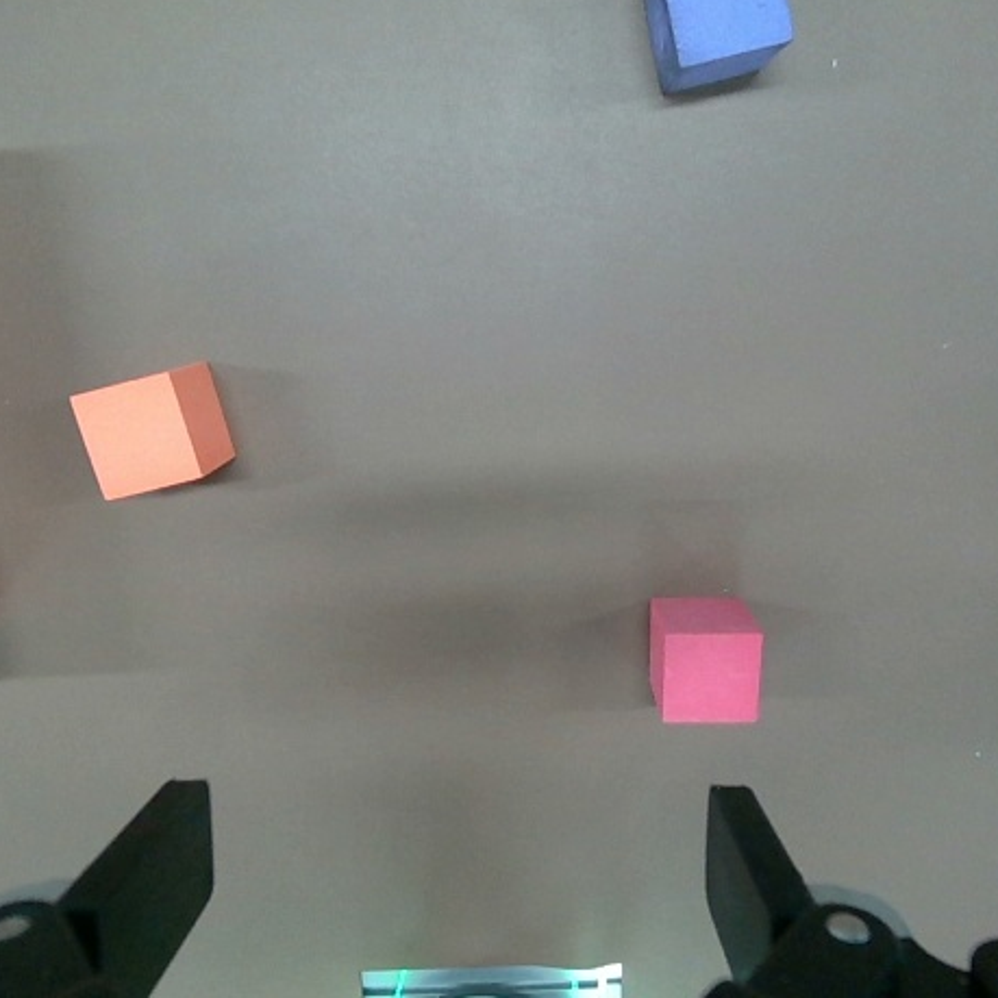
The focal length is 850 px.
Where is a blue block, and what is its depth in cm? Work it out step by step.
Pixel: (714, 7)
Edge pixels: (648, 26), (787, 6)
Size in pixels = √((787 − 648)² + (26 − 6)²) = 140 px
Real size ≈ 7.4 cm
Depth = focal length × real size / size in pixels = 850 × 7.4 / 140 = 44.9 cm
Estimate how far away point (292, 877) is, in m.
0.609
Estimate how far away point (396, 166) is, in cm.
49.3
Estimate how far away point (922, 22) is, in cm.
47.3
